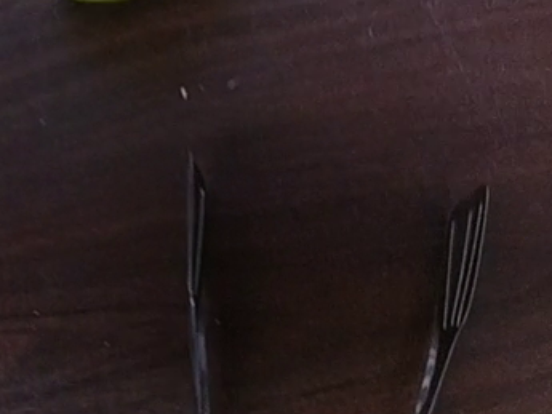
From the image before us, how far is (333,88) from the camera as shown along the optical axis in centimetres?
24.7

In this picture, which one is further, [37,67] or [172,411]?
[37,67]

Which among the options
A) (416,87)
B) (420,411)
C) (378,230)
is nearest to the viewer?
(420,411)

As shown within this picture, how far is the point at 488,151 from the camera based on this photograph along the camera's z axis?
0.236 metres

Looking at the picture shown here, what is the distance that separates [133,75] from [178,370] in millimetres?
140

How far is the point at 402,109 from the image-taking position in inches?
9.57

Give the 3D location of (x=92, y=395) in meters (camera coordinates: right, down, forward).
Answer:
(-0.075, 0.079, 0.207)

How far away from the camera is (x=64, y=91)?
0.252 m

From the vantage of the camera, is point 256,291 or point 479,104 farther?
point 479,104

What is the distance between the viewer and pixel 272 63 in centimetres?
25.2

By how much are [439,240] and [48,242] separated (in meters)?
0.171

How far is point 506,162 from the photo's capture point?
234 mm

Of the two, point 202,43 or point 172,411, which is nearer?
point 172,411

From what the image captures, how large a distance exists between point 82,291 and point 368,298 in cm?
12.1

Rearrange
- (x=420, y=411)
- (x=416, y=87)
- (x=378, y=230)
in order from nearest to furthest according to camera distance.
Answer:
(x=420, y=411), (x=378, y=230), (x=416, y=87)

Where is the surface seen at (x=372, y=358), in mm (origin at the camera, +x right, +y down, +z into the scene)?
(39, 60, 210)

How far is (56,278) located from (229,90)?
11.6 centimetres

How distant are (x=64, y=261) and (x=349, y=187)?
12.8 cm

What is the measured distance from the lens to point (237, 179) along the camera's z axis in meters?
0.234

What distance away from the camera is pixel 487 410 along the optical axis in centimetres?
20.2

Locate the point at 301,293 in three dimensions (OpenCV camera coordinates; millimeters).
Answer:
(11, 35, 219)

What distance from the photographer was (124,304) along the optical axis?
21.9 cm

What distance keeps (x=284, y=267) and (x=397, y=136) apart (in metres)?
0.078
